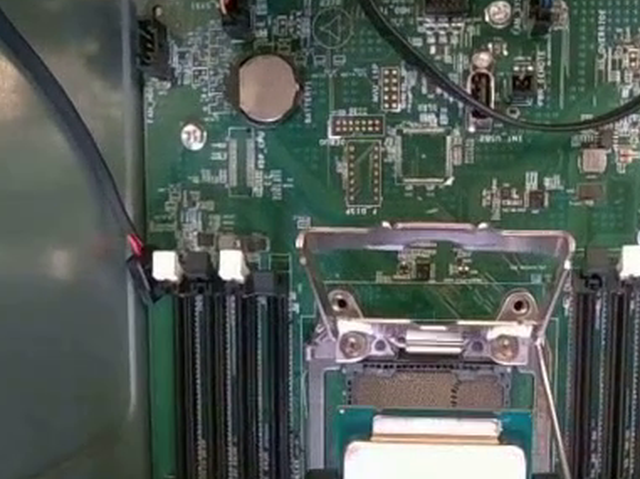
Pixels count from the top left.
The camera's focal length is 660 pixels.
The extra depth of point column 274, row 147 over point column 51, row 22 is 3.9 centimetres.
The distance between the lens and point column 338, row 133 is 21.2 centimetres.
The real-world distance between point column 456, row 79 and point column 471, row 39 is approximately 1.3 centimetres.
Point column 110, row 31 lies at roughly 20.7 centimetres from the camera.
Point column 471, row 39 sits 20.6 centimetres from the camera.
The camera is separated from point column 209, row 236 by 21.9 centimetres.
